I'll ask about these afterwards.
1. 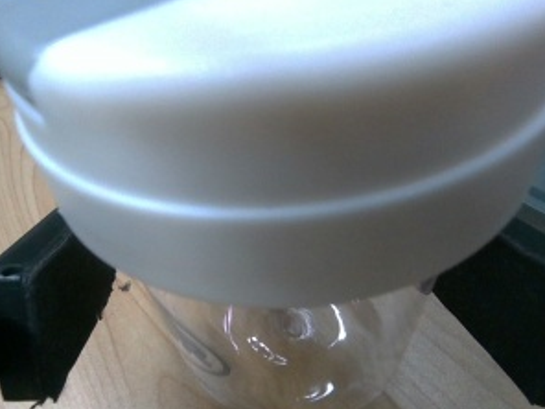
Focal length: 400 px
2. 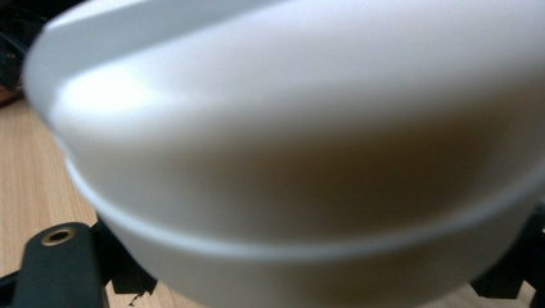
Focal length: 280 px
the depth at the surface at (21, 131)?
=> roughly 25.9 centimeters
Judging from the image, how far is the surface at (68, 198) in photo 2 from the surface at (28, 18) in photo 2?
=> roughly 25.3 centimeters
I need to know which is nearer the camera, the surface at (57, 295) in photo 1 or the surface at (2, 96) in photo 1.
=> the surface at (57, 295) in photo 1
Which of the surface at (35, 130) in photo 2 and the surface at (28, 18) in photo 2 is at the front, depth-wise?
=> the surface at (35, 130) in photo 2
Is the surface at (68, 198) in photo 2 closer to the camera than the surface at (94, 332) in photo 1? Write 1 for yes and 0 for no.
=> 0
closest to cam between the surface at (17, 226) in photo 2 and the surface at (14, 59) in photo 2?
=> the surface at (17, 226) in photo 2
